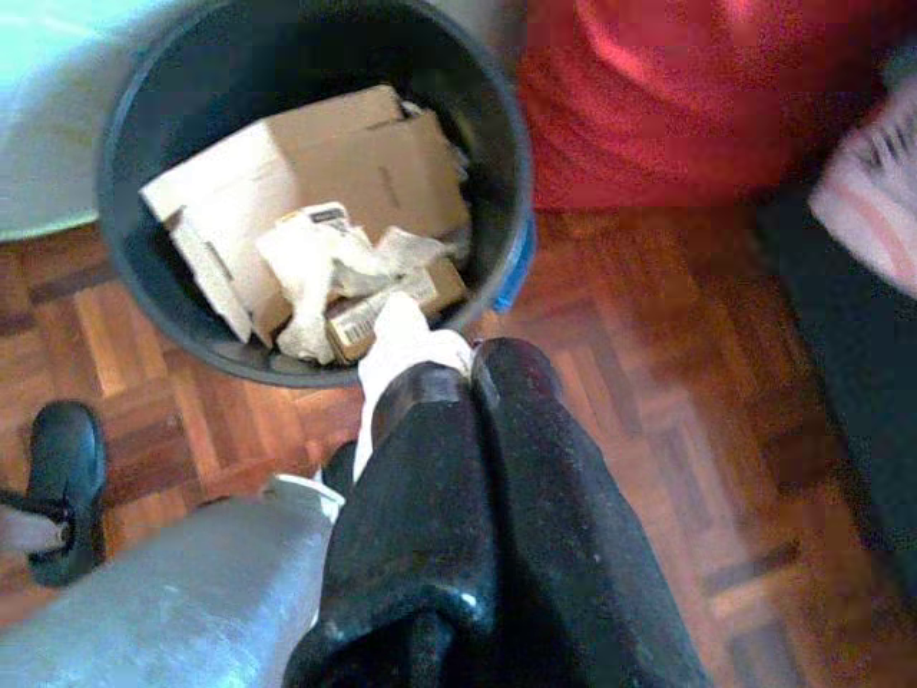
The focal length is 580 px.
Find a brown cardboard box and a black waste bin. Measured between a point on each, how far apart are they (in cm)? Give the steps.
Brown cardboard box: at (348, 149), depth ~ 50.6 cm
Black waste bin: at (244, 60), depth ~ 46.4 cm
Difference across the image ~ 9.6 cm
Depth difference = 50.6 - 46.4 = 4.2 cm
Distance = sqrt(difference across the image**2 + depth difference**2) = sqrt(9.6**2 + 4.2**2) = 10.5 cm
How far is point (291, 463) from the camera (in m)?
0.661
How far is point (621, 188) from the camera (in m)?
0.624
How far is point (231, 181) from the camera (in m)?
0.493
